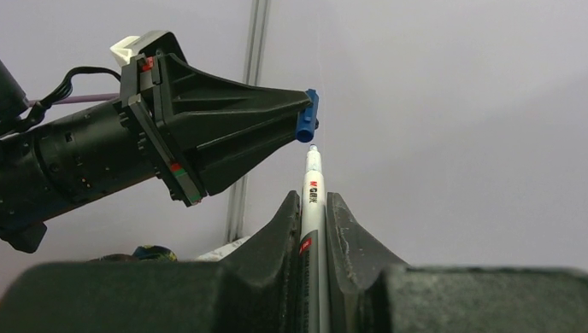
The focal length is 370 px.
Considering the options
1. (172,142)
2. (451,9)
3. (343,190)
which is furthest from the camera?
(343,190)

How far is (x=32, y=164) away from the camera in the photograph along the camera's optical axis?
22.2 cm

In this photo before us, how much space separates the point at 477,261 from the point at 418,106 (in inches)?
12.55

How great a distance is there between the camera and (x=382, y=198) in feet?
2.552

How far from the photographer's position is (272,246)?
0.090 m

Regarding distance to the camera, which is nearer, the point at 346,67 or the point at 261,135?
the point at 261,135

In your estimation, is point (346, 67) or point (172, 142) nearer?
point (172, 142)

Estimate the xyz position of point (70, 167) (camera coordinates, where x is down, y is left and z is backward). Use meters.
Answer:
(0.001, 0.132, -0.226)

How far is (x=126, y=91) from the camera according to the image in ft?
0.725

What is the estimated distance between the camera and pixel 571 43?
0.556 m

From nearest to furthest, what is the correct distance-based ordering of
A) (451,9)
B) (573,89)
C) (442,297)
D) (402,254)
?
(442,297) → (573,89) → (451,9) → (402,254)

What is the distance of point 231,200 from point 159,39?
0.728 m

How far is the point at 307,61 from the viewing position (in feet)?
2.740

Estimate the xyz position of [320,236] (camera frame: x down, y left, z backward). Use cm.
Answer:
(2.3, -0.9, -12.3)

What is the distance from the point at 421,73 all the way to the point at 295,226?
2.183ft

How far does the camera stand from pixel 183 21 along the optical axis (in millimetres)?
730

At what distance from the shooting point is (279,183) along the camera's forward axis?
93.0cm

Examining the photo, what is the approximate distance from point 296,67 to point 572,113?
0.550 metres

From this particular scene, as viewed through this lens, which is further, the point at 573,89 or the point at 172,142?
the point at 573,89

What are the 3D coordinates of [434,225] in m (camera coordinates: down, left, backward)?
(0.118, -0.281, -0.722)

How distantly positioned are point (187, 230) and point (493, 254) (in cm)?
66.3

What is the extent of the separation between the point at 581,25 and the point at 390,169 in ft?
1.325

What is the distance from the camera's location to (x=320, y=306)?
10.0cm
